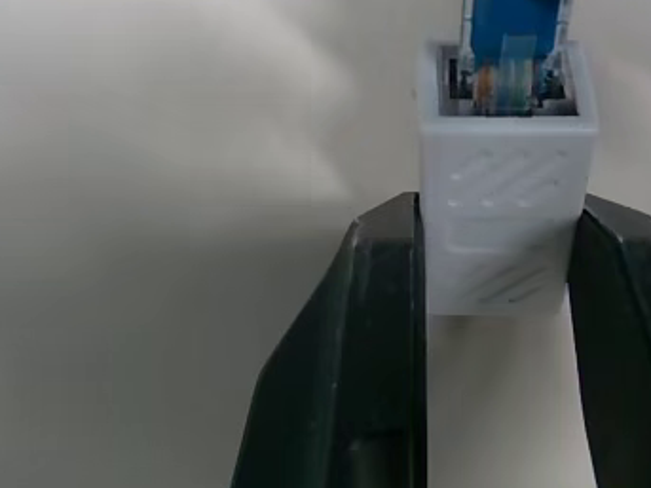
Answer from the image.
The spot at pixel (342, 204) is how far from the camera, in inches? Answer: Maybe 4.3 inches.
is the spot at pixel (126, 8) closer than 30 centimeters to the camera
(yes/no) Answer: Yes
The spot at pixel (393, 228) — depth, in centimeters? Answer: It's roughly 8.4 centimeters from the lens.
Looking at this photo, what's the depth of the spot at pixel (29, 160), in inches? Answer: I'd say 4.2 inches.
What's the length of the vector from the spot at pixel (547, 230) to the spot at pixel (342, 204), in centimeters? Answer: Around 3.2 centimeters.
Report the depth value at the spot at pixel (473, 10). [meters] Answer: It's about 0.077 meters away.
